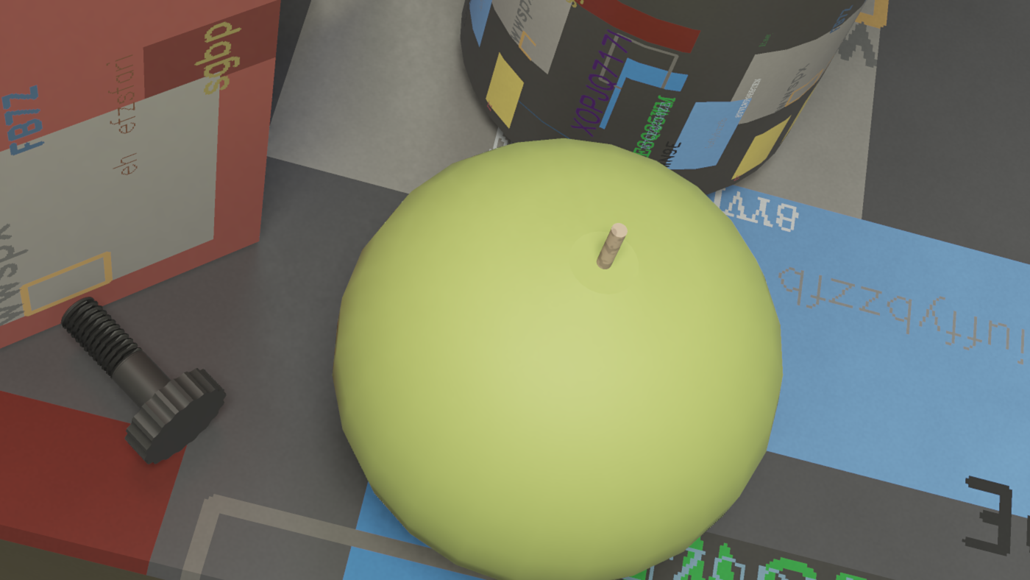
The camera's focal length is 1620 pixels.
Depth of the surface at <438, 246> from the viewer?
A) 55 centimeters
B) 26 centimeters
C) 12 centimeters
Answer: B
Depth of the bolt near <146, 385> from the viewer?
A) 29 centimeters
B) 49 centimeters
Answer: A
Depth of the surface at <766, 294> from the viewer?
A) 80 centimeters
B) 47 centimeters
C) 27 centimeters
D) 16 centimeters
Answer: C
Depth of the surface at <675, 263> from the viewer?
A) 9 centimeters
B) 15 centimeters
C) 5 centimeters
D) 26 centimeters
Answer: D
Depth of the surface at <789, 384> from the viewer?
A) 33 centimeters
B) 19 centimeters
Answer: A
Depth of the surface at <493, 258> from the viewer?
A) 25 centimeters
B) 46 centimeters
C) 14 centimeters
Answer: A
